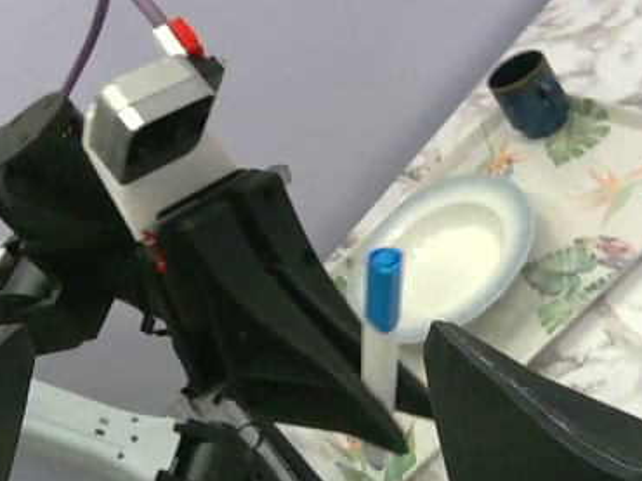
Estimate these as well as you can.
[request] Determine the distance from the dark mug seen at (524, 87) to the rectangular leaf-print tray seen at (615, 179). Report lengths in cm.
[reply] 13.4
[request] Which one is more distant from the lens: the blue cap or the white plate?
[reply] white plate
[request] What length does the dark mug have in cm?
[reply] 9.1
